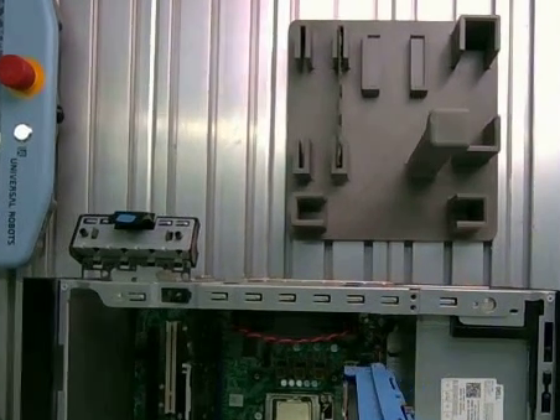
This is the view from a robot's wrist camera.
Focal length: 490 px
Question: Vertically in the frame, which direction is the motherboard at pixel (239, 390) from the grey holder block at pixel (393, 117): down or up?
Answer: down

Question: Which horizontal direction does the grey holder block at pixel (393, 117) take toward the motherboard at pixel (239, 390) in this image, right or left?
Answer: left

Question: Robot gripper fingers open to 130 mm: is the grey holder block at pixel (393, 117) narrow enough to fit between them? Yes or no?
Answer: no

